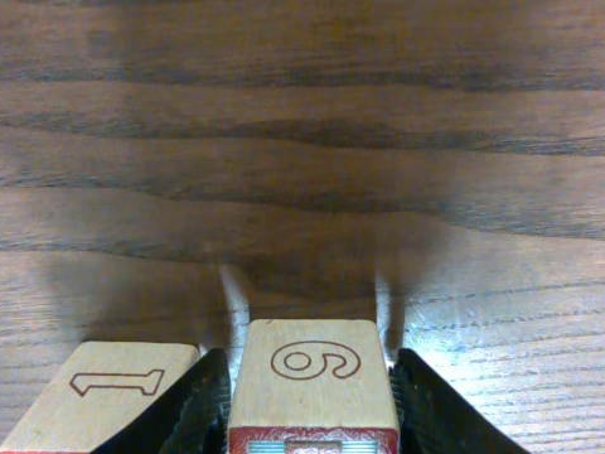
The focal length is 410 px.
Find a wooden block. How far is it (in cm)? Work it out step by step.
Location: (313, 405)
Opposite edges: (237, 387), (390, 387)
Size in the image = 390 - 237 = 153 px
True size ~ 2.8 cm
Depth = focal length * true size / size in the image = 410 * 2.8 / 153 = 7.5 cm
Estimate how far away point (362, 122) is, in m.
0.078
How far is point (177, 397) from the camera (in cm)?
6.9
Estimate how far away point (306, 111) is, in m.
0.077
